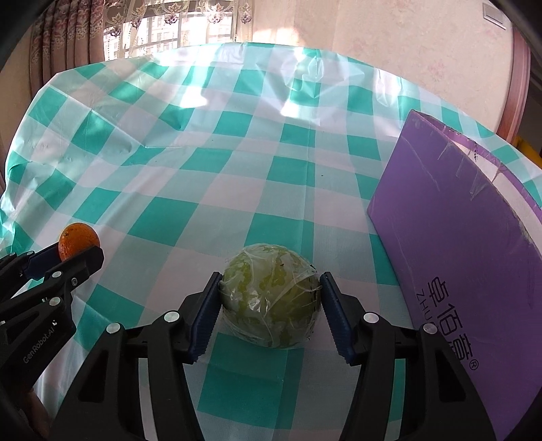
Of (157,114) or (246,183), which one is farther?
(157,114)

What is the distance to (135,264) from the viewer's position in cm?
14.3

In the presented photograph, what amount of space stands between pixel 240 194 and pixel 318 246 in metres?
0.094

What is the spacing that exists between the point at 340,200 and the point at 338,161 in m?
0.093

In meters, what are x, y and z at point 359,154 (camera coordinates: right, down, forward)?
(0.141, -0.114, 0.304)

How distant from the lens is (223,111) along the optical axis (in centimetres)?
32.9

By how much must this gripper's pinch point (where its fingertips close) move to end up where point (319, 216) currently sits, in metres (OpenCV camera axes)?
(0.044, -0.045, 0.069)

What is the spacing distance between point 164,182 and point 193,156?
6.3cm

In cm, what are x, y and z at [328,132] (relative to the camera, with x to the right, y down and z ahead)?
(9.9, -16.5, 33.6)

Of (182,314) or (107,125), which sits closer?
(182,314)

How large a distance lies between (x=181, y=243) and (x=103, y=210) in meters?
0.122

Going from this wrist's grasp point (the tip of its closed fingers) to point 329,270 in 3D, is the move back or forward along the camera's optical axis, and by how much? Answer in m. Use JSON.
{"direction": "forward", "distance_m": 0.028}

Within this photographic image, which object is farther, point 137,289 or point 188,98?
point 188,98

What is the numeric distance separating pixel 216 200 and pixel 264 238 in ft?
0.223

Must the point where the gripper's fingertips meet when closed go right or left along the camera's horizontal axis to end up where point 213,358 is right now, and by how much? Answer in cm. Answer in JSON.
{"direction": "left", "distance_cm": 3.7}

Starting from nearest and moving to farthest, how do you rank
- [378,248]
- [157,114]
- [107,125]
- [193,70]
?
[378,248] < [107,125] < [157,114] < [193,70]

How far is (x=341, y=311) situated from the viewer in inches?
3.19

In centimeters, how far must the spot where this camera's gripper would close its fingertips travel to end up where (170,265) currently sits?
8.3

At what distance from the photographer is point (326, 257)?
0.166 meters

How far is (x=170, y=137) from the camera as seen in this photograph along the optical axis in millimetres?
300

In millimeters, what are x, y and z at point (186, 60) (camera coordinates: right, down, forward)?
(-187, -358, 319)

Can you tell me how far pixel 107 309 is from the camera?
111 millimetres

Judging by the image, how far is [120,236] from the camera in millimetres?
160

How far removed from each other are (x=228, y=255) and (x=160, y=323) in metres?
0.094

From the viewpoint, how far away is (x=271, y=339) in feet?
0.307

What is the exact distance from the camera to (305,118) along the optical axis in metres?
0.346

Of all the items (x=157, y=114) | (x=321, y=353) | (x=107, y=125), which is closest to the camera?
(x=321, y=353)
